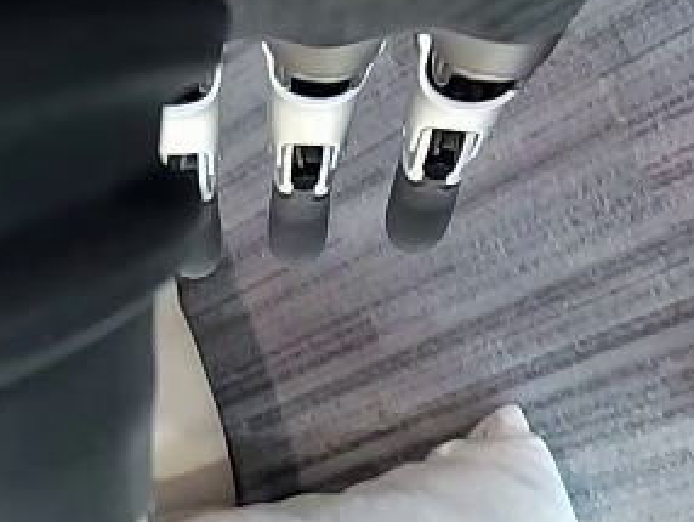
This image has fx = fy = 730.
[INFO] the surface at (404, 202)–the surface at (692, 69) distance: 437 millimeters
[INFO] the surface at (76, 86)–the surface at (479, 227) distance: 534 millimeters
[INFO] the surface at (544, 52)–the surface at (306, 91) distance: 44 millimeters
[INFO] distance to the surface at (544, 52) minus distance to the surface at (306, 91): -21 millimeters
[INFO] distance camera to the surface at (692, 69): 541 millimeters
